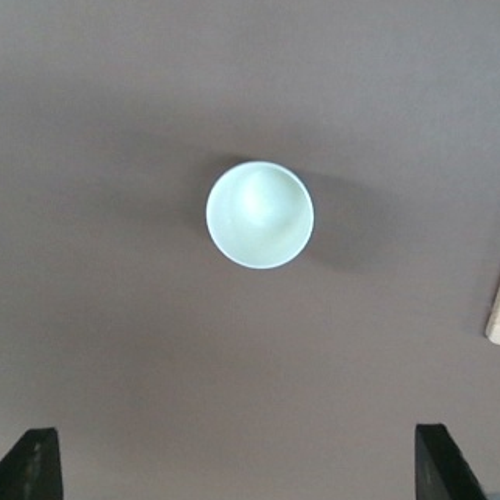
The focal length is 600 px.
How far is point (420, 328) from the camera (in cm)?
50.6
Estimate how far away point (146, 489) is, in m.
0.57
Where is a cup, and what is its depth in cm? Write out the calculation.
Pixel: (261, 211)
Edge pixels: (207, 215), (312, 215)
Span in pixels = 312 - 207 = 105 px
True span ≈ 8.1 cm
Depth = focal length · true span / span in pixels = 600 · 8.1 / 105 = 46.3 cm
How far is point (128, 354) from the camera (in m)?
0.54
